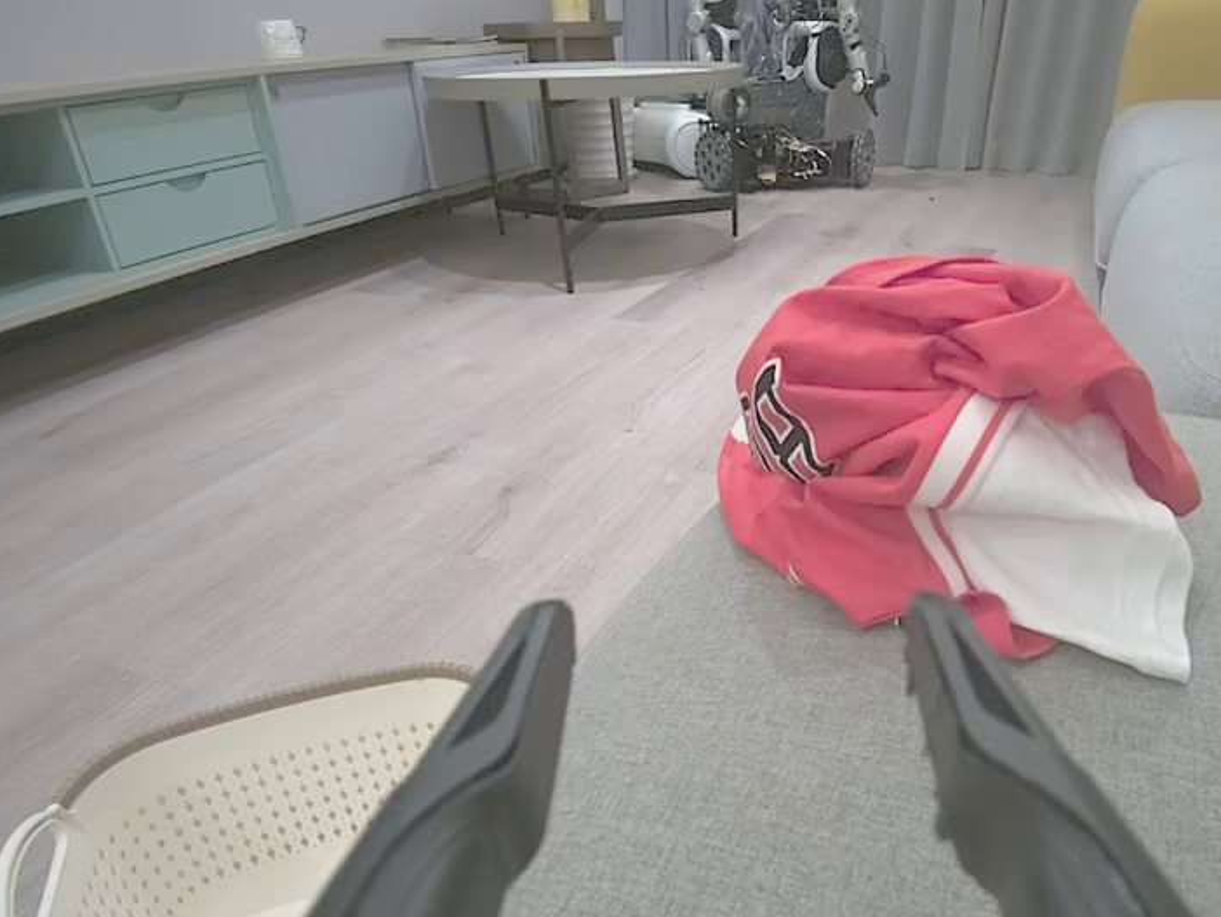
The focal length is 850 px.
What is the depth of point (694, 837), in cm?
26.5
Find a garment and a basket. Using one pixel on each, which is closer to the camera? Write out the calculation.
Garment: pixel (945, 427), depth ≈ 30.1 cm
Basket: pixel (195, 809), depth ≈ 63.3 cm
Comparison: 30.1 < 63.3
Answer: garment
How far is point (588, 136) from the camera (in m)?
3.203
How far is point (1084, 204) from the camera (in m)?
2.958
